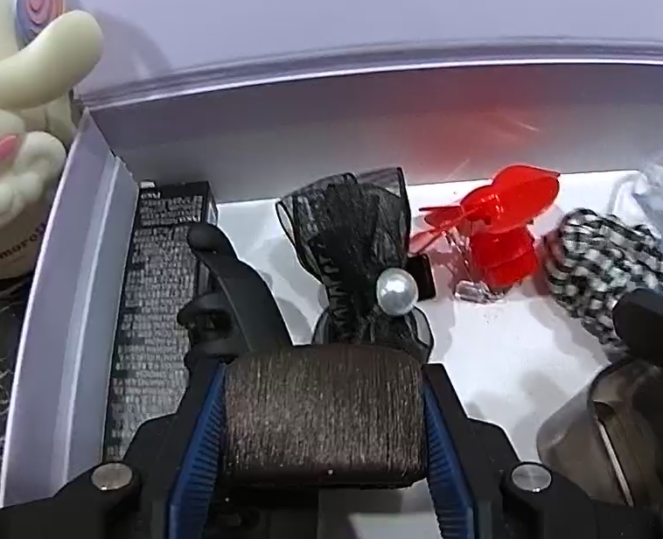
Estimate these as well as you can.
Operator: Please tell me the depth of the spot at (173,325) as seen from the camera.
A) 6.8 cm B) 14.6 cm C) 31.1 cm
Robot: B
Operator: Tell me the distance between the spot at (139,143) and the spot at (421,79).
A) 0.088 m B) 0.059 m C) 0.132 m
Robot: A
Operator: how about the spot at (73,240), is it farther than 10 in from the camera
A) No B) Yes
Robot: A
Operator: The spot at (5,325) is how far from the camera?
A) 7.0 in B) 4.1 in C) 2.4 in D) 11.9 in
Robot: A
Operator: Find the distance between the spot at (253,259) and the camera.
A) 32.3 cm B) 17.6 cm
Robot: B
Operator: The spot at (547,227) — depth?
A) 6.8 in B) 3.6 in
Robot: A
